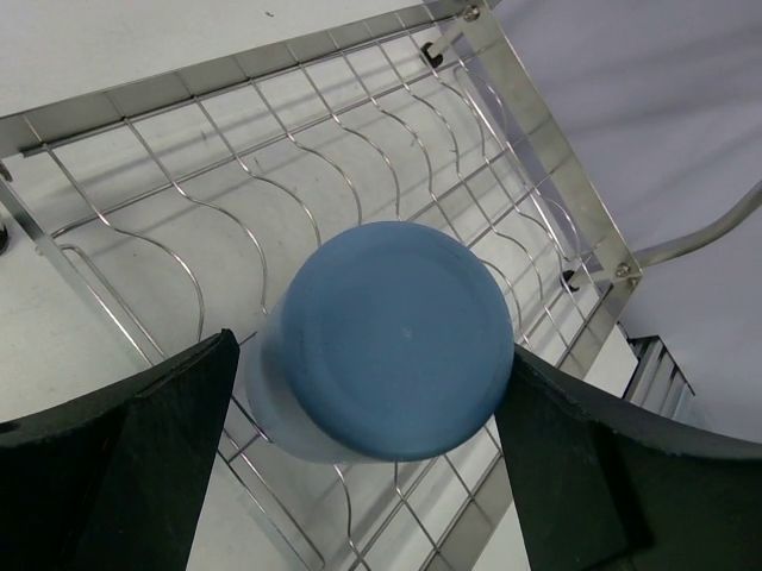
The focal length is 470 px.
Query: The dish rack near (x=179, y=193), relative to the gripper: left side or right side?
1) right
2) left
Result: 2
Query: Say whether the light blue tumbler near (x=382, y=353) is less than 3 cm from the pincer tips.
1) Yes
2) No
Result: 2
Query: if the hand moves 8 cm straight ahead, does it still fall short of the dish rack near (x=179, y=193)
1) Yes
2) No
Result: 1
